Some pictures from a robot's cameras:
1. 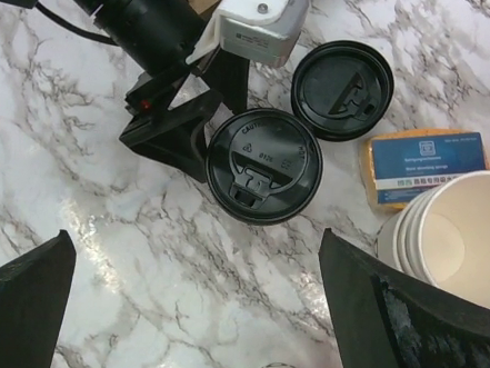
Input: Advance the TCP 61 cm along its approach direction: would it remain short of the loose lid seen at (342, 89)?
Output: nope
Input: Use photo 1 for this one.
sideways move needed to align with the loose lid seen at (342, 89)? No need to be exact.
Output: right by 13 cm
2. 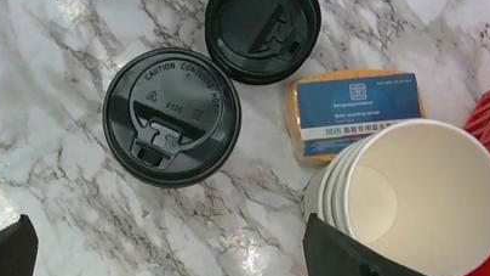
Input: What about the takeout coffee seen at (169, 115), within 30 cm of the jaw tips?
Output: yep
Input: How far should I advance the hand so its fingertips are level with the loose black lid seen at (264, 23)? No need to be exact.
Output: ~26 cm
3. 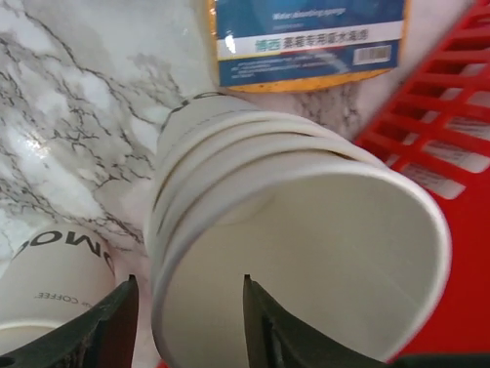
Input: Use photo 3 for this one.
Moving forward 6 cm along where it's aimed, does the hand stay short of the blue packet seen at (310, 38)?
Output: yep
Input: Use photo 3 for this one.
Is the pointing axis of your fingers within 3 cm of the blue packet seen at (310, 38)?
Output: nope
